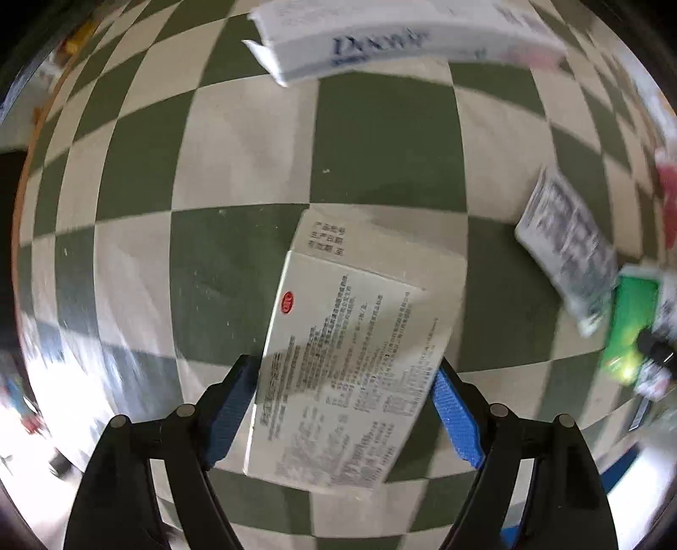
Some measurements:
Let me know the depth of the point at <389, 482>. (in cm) about 12.5 cm
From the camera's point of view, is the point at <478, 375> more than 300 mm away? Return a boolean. false
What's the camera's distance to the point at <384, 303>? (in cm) about 9.6 cm
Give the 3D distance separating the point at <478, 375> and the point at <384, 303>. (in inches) about 3.0 in
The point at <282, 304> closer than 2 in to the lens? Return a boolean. false
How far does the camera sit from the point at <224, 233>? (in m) about 0.113 m
